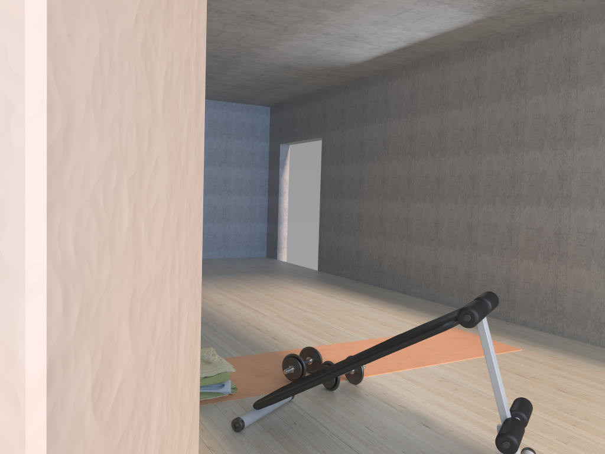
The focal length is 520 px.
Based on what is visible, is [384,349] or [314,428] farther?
[314,428]

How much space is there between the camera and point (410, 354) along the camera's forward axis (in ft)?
12.7

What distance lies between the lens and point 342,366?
2.31 m

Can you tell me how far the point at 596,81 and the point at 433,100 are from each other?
189 cm

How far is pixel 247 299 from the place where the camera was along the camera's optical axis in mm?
5758

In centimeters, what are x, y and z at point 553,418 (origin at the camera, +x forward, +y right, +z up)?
(281, 135, -103)

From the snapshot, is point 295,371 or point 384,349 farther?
point 295,371

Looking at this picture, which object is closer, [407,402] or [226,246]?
[407,402]

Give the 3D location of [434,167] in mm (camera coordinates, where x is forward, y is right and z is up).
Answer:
(5900, 1487, 669)

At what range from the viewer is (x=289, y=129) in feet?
29.4

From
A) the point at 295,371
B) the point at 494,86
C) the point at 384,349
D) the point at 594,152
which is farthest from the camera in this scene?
the point at 494,86

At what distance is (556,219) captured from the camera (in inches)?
180

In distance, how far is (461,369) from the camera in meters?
3.59

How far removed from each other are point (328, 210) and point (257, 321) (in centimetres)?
340

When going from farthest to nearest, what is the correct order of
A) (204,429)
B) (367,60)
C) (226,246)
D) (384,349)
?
(226,246) > (367,60) > (204,429) > (384,349)

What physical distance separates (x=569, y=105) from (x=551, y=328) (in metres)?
1.94

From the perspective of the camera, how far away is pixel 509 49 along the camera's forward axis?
501 cm

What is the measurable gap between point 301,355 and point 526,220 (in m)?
2.68

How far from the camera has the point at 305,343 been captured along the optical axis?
13.5ft

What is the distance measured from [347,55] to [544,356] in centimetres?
380

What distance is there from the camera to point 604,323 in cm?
421

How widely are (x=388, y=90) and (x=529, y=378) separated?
13.8ft

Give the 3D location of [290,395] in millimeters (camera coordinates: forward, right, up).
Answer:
(2454, -57, -787)
